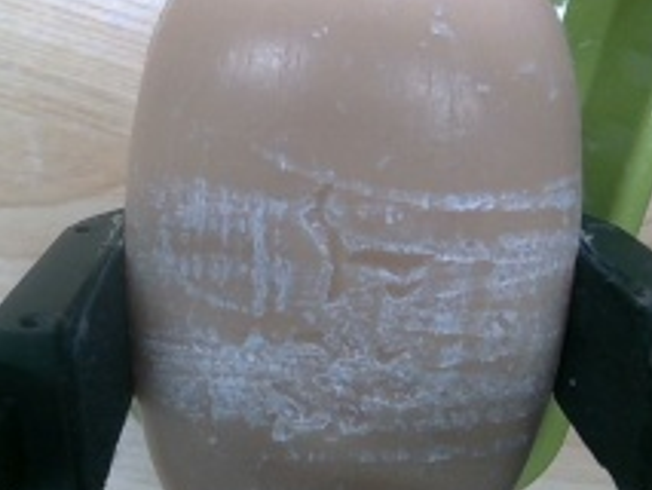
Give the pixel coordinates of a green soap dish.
<632, 7>

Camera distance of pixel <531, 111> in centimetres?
7.1 centimetres

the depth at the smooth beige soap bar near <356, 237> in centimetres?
7.0 centimetres

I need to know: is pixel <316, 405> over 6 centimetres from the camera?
yes

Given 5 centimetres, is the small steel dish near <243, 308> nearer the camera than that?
I can't spot any small steel dish.

